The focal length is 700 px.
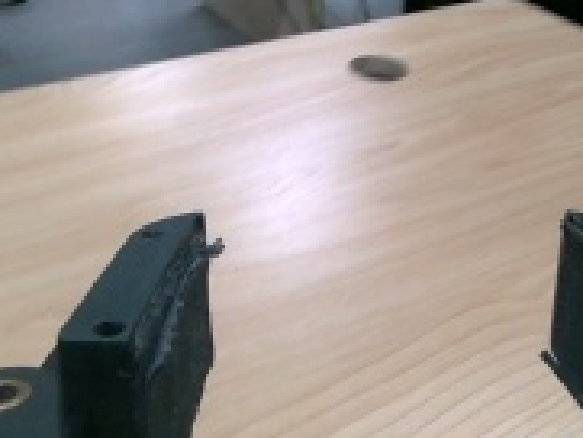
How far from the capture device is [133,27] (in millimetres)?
2015

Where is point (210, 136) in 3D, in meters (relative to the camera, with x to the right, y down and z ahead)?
(-0.054, -0.055, 0.472)

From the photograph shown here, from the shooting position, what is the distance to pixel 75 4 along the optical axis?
2.12 meters

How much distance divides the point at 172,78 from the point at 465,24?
30.7 centimetres

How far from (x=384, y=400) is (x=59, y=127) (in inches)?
11.56

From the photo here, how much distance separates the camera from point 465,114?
0.52m

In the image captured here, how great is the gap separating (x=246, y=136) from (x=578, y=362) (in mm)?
394

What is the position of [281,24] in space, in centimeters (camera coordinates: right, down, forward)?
(-2.4, -49.5, 177.7)

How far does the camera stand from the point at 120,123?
478 mm

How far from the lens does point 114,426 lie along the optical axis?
0.07 meters

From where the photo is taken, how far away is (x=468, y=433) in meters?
0.29

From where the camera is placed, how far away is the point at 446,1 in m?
1.46

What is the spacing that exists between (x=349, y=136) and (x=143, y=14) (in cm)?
177.0

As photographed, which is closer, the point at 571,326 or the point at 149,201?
the point at 571,326

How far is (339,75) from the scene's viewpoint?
564 mm

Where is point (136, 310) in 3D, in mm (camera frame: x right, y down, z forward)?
(-17, 10, 75)

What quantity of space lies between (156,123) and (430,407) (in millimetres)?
278

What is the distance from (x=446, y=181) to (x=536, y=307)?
0.382ft

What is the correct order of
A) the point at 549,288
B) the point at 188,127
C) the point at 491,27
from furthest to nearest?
the point at 491,27, the point at 188,127, the point at 549,288

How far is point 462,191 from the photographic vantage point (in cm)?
43.9

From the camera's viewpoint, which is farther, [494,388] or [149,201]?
[149,201]

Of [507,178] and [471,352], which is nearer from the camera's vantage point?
[471,352]

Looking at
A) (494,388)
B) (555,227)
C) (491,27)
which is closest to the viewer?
(494,388)
